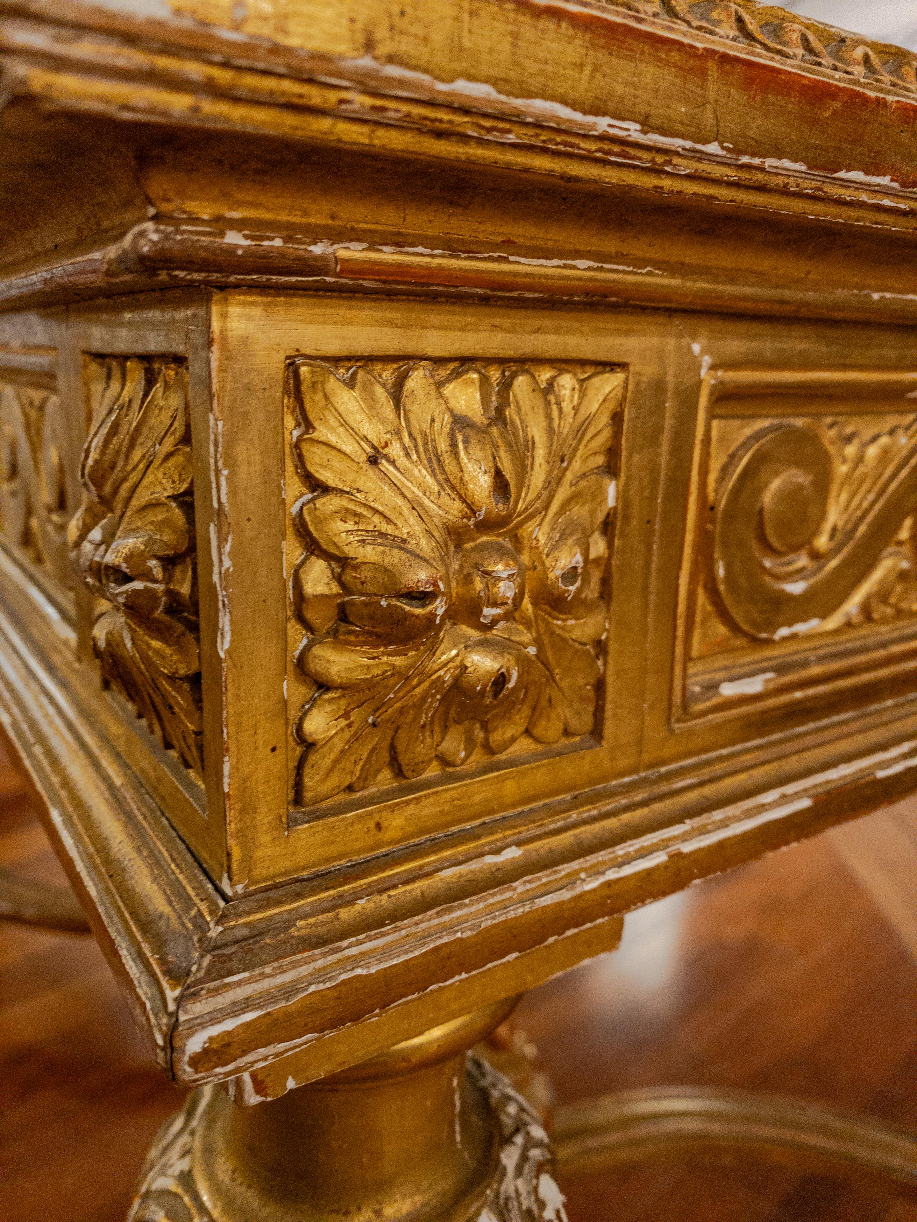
breadth of the carved rosette medallion near (446, 561) (centimeters) = 7.5
the carved rosette medallion near (446, 561) depth estimate (centimeters) = 21.1
